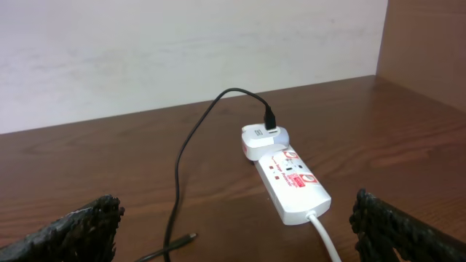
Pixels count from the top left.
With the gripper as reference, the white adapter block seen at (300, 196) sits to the right.
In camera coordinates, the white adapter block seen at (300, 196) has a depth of 284 mm.
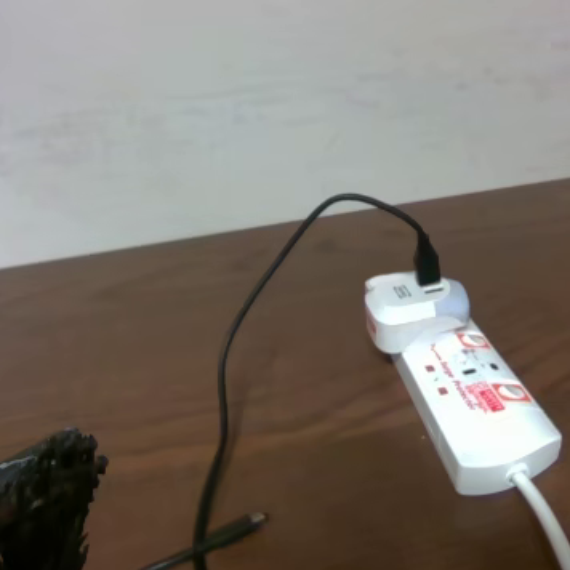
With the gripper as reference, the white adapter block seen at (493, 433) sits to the right.
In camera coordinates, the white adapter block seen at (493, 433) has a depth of 283 mm.
